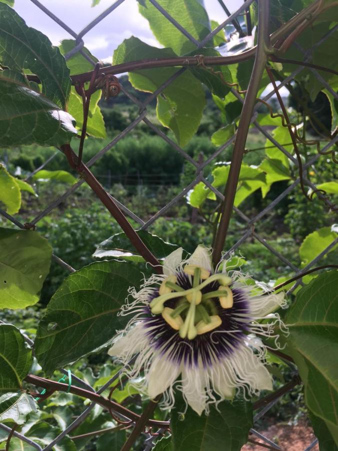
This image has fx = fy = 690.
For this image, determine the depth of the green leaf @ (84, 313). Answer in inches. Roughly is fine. 12 inches
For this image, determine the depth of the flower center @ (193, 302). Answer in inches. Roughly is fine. 10 inches
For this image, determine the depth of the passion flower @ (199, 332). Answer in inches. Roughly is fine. 11 inches
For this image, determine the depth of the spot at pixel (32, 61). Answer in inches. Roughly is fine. 11 inches
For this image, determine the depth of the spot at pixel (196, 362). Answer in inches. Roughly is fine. 11 inches
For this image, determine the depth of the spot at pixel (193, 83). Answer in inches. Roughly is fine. 14 inches
